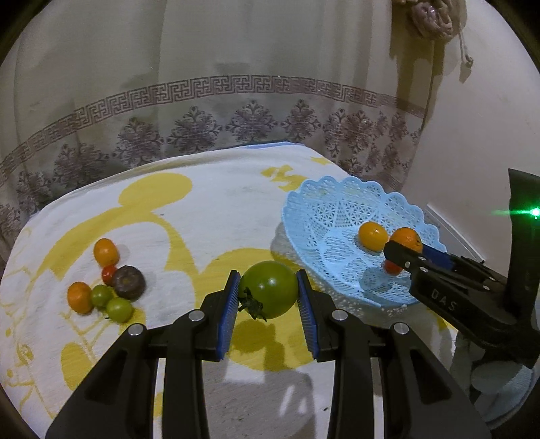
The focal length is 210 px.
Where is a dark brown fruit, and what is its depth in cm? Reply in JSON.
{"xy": [128, 281], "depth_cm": 18.7}
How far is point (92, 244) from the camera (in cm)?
23.4
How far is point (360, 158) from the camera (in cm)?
62.4
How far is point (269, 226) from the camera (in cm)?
28.9
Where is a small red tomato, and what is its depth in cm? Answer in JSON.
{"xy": [109, 270], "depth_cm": 19.4}
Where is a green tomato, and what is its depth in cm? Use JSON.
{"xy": [269, 285], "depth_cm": 10.1}
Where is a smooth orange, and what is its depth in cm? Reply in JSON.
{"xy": [105, 252], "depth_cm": 20.9}
